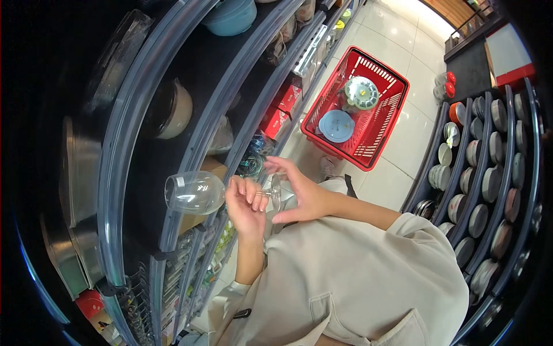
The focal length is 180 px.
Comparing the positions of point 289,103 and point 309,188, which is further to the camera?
point 289,103

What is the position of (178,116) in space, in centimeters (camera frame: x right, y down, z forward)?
(-23.6, -13.1, 33.2)

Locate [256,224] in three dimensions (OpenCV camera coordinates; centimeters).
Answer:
(-4.9, 9.1, 31.0)

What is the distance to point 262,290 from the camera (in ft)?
0.78

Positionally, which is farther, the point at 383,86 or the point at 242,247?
the point at 383,86

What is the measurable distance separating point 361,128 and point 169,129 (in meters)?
0.84

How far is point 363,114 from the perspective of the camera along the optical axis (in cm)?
85.7

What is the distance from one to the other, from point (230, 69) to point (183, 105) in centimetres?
14.5

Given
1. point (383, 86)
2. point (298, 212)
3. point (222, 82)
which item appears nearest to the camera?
point (298, 212)

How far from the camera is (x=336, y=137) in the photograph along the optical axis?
0.76 m

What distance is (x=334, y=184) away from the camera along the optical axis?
50.3 centimetres

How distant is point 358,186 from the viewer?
1.29m

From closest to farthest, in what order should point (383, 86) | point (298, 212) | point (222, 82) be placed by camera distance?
1. point (298, 212)
2. point (222, 82)
3. point (383, 86)

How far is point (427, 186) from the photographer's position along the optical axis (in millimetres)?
1034

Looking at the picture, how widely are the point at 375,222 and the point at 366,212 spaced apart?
3.0 centimetres

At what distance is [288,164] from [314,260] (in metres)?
0.16

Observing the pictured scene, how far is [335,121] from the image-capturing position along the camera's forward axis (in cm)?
74.4

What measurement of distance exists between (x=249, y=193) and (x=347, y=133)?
61.2 centimetres

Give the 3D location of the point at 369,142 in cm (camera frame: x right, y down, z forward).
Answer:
(37.4, -13.5, 69.5)

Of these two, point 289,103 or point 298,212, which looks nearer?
point 298,212

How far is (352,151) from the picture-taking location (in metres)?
0.83

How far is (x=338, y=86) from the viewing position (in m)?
0.78

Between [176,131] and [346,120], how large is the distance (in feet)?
2.22
